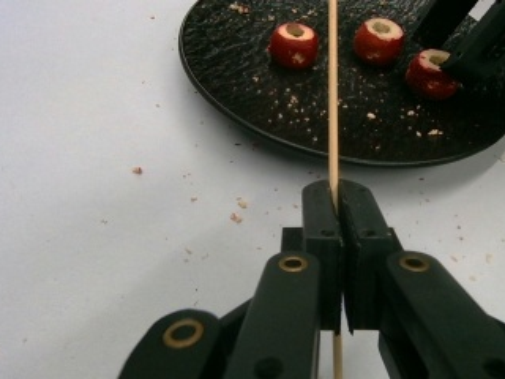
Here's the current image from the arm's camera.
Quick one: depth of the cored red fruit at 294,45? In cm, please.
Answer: 19.9
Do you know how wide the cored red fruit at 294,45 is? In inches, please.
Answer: 1.1
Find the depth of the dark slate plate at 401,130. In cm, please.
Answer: 18.1
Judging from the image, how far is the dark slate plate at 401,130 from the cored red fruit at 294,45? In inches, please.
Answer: 3.1
